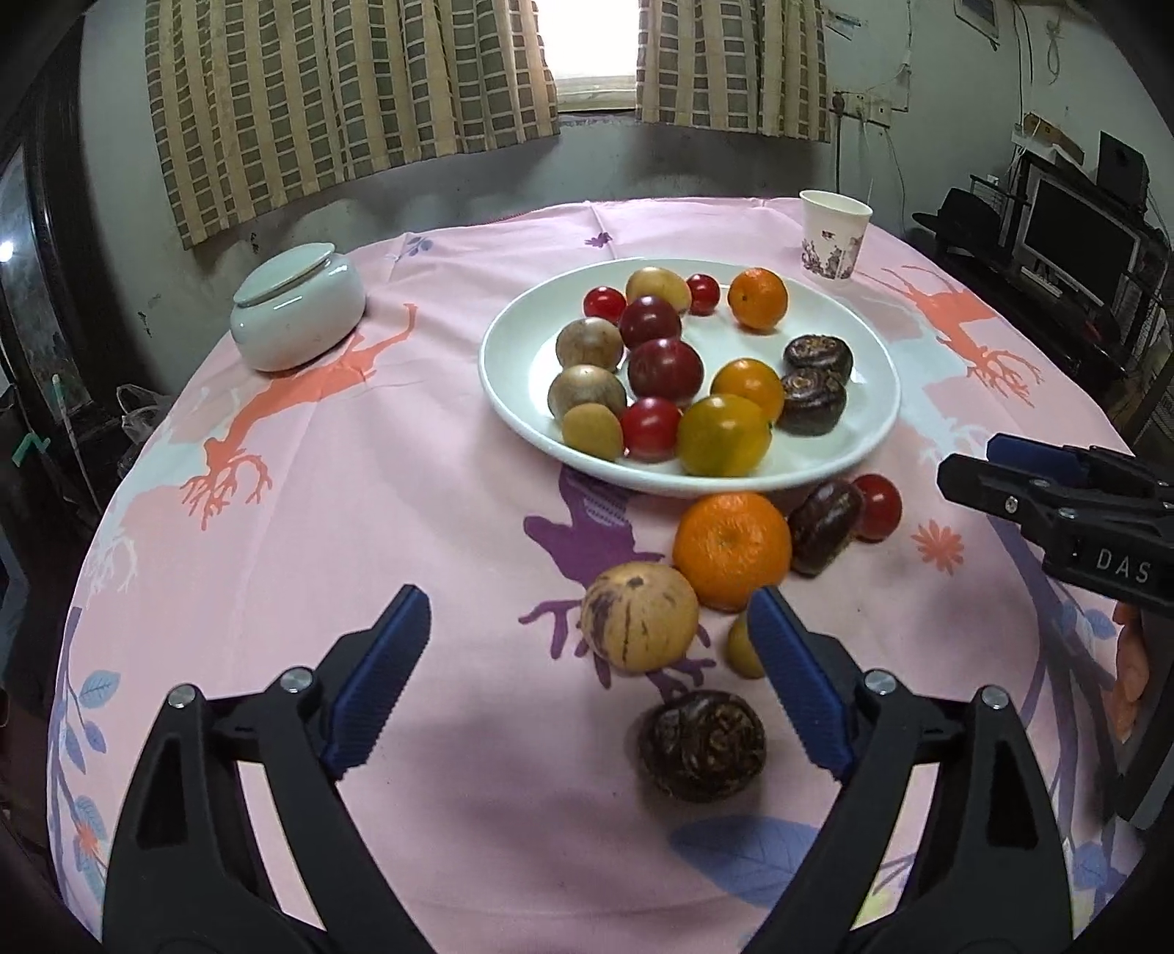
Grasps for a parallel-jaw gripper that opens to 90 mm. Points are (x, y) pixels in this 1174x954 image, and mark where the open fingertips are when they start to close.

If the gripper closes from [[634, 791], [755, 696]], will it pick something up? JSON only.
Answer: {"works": true}

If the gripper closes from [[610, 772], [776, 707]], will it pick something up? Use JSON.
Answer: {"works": true}

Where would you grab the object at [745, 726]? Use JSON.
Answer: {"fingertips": [[594, 798], [795, 696]]}

